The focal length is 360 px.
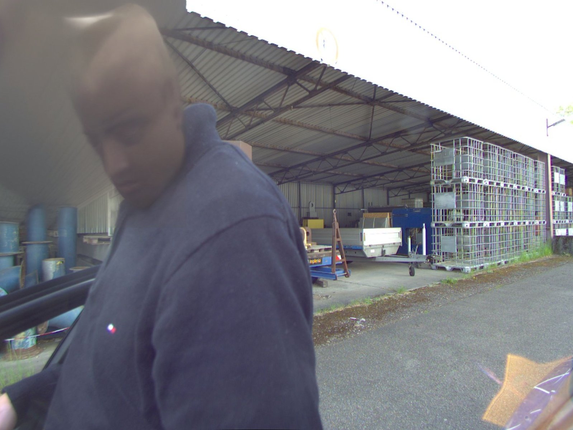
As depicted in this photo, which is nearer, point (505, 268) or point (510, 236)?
point (505, 268)

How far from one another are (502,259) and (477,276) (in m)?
2.57

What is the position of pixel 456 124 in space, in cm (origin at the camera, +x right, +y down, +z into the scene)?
(681, -330, 1370)

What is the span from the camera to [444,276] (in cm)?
862

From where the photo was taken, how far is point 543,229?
1467 centimetres

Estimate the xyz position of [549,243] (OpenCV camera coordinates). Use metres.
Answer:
(10.16, 1.01, 13.67)

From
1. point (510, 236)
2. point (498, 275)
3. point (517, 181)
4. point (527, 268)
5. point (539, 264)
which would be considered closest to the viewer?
point (498, 275)

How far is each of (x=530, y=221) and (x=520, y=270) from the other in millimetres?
4751

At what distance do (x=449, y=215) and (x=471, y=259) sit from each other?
144 cm

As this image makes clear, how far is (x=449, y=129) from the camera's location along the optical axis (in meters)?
16.6

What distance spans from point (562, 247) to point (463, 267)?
7.16 metres

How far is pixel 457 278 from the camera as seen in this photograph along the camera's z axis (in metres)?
8.33

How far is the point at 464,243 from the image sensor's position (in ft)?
35.0

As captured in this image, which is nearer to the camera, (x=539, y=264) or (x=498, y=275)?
(x=498, y=275)

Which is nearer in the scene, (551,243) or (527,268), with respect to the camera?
(527,268)

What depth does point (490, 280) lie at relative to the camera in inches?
327

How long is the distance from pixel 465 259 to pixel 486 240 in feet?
2.49

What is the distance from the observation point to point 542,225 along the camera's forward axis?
1474cm

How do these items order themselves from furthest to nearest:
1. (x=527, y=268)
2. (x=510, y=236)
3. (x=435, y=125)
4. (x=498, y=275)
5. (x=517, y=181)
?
(x=435, y=125)
(x=517, y=181)
(x=510, y=236)
(x=527, y=268)
(x=498, y=275)

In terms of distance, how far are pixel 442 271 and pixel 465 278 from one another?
869 mm

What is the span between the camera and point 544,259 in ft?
40.2

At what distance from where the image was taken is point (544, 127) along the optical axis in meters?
13.9

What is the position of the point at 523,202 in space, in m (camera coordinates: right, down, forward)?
(9.27, -0.44, 13.76)
